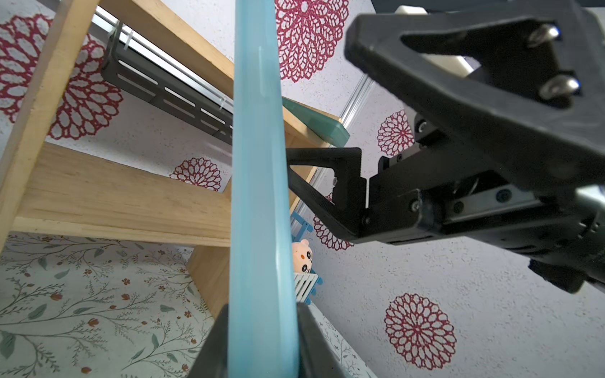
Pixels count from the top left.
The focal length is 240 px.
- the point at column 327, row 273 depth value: 37 in
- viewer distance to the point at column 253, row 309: 3 in
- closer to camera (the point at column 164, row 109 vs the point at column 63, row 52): The point at column 63, row 52
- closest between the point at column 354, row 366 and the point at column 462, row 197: The point at column 462, row 197
